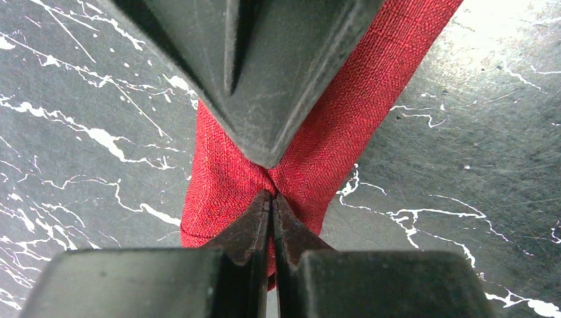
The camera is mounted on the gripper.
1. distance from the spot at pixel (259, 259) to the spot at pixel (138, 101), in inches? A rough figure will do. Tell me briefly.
Straight line: 5 in.
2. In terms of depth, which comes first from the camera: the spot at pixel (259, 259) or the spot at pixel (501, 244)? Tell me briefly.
The closer one is the spot at pixel (259, 259).
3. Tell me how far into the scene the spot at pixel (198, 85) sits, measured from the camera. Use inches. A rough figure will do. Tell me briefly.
I'd say 3 in.
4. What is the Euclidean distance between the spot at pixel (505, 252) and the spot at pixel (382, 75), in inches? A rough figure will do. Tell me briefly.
Somewhere around 4 in.
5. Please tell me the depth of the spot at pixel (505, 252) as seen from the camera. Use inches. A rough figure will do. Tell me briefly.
Depth: 5 in.
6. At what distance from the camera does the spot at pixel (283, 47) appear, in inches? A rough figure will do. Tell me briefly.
That's 3 in.
